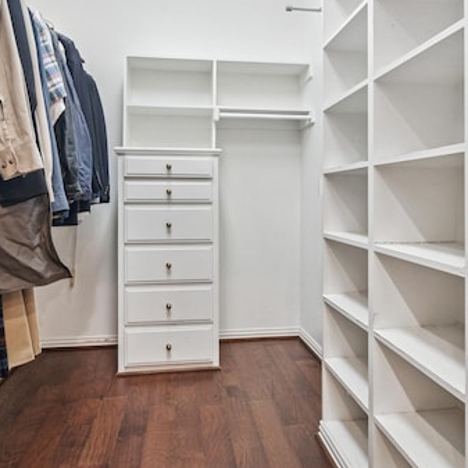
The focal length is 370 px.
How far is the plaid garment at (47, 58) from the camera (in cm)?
121.9
